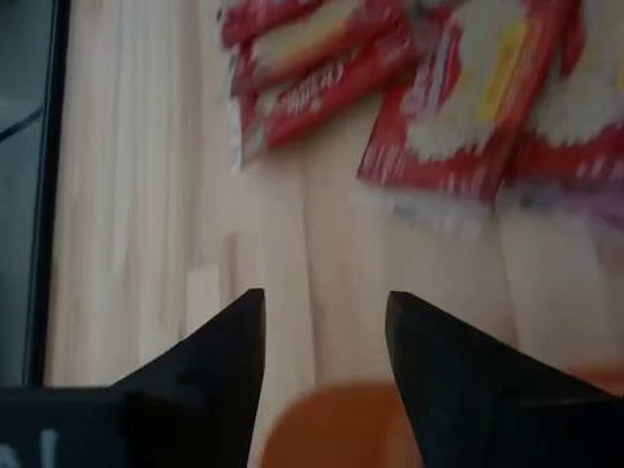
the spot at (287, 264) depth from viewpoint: 336 millimeters
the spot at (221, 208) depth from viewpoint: 383 millimeters
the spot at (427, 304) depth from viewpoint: 95 millimeters
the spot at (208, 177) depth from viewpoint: 399 millimeters
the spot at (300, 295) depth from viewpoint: 324 millimeters
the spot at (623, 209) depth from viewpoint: 229 millimeters
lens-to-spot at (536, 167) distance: 247 millimeters
